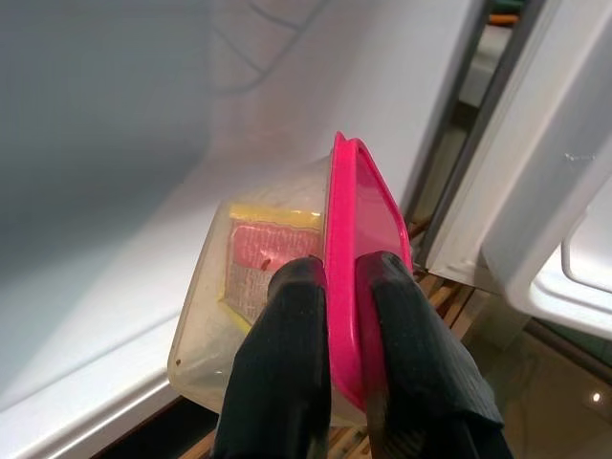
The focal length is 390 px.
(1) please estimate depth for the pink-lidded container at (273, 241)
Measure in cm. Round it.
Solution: From the viewpoint of this photo, the pink-lidded container at (273, 241) is 13 centimetres away.
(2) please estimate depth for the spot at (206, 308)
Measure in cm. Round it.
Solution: From the viewpoint of this photo, the spot at (206, 308) is 13 centimetres away.
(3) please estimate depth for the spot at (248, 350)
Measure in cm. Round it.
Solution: From the viewpoint of this photo, the spot at (248, 350) is 6 centimetres away.
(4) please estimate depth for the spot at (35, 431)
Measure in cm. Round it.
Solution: From the viewpoint of this photo, the spot at (35, 431) is 19 centimetres away.
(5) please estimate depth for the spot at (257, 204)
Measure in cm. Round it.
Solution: From the viewpoint of this photo, the spot at (257, 204) is 14 centimetres away.
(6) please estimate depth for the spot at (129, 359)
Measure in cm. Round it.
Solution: From the viewpoint of this photo, the spot at (129, 359) is 23 centimetres away.
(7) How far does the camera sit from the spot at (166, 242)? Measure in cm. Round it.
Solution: The image puts the spot at (166, 242) at a depth of 31 centimetres.
